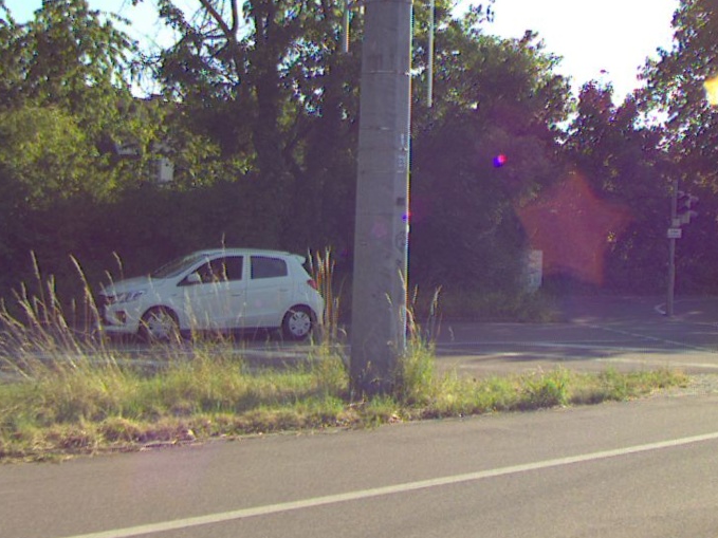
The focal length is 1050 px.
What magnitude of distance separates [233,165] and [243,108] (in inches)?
233

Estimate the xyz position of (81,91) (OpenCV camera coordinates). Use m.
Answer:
(-8.32, -5.13, 31.04)

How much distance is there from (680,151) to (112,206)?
2500cm

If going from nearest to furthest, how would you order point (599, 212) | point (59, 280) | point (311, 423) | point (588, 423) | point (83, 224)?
point (311, 423), point (588, 423), point (59, 280), point (83, 224), point (599, 212)

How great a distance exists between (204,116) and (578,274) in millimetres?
15391

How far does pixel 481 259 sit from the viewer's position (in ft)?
84.3

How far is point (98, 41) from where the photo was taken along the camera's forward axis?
2867 centimetres

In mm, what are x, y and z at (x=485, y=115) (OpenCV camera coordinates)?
(3417, -4007, 28690)

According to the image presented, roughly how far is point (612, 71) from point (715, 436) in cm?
3128

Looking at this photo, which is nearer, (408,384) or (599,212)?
(408,384)

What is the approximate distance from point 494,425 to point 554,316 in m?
16.0

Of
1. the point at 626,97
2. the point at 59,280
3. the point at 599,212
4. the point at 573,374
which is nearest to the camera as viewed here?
the point at 573,374

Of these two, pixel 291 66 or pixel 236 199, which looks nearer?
pixel 291 66

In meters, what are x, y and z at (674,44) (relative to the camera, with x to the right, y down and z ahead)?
(11.70, -8.03, 39.83)

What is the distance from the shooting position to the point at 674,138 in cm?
3926

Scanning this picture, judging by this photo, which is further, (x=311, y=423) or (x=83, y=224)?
(x=83, y=224)

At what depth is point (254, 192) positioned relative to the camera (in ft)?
74.1

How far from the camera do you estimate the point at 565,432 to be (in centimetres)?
814

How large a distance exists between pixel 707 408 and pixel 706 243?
28.1 metres

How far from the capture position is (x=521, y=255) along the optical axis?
30946mm

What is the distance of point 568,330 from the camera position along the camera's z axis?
20215 millimetres

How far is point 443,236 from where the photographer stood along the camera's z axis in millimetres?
25515

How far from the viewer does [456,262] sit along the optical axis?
25686 millimetres
